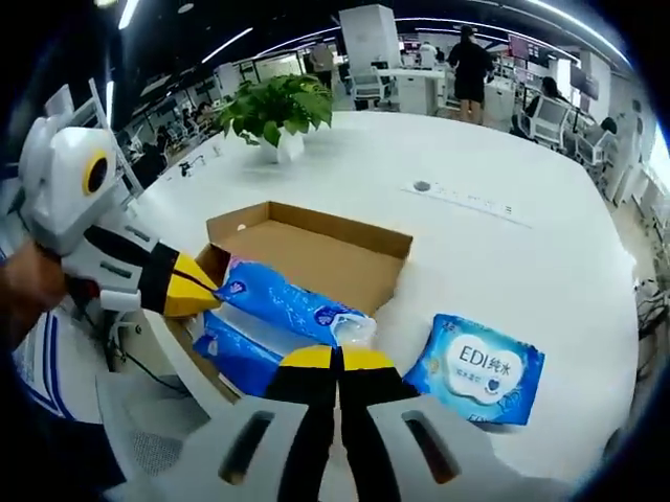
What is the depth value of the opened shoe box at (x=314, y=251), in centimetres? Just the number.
33.7
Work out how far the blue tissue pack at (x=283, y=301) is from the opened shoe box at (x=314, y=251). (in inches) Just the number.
7.8
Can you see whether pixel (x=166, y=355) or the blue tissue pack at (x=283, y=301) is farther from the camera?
pixel (x=166, y=355)
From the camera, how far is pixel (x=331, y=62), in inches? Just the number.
163.5
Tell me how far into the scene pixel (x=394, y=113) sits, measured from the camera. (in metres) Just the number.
0.864
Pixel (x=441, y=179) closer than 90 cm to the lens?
Yes.
